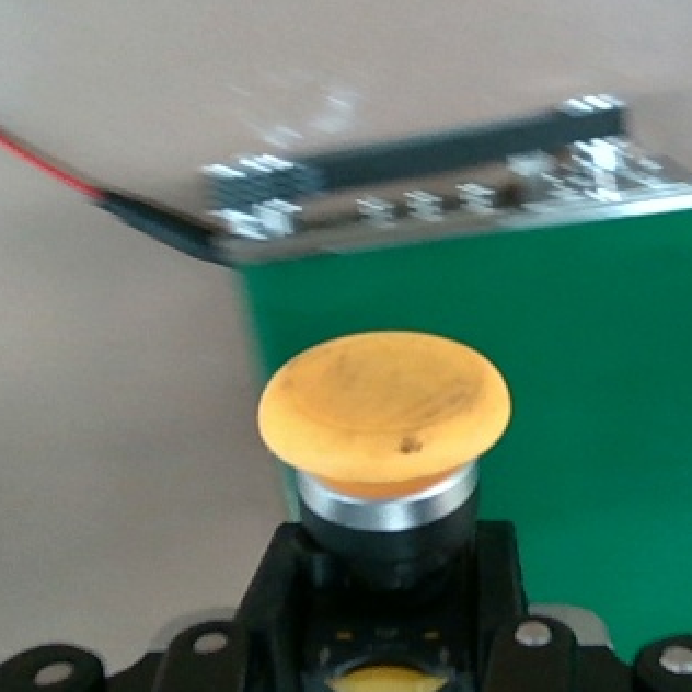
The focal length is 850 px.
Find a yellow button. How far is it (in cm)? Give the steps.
Pixel: (377, 414)
Edge pixels: (259, 413), (509, 413)
Apparent size = 509 - 259 = 250 px
Physical size: about 3.8 cm
Distance from the camera = focal length * physical size / apparent size = 850 * 3.8 / 250 = 12.9 cm
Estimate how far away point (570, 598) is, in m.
0.257
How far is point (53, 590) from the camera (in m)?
0.353
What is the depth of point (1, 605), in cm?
35.7
